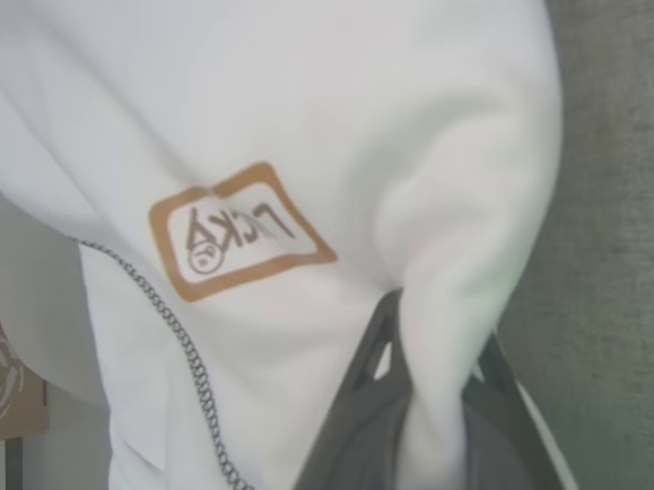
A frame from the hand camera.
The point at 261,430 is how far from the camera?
The point at 261,430 sits about 11.7 centimetres away.
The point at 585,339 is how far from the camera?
The point at 585,339 sits about 9.6 centimetres away.
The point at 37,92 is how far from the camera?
The point at 37,92 sits about 14.2 centimetres away.
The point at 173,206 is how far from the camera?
The point at 173,206 sits about 12.4 centimetres away.
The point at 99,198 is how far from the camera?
The point at 99,198 sits about 13.5 centimetres away.
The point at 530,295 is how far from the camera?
The point at 530,295 sits about 10.3 centimetres away.
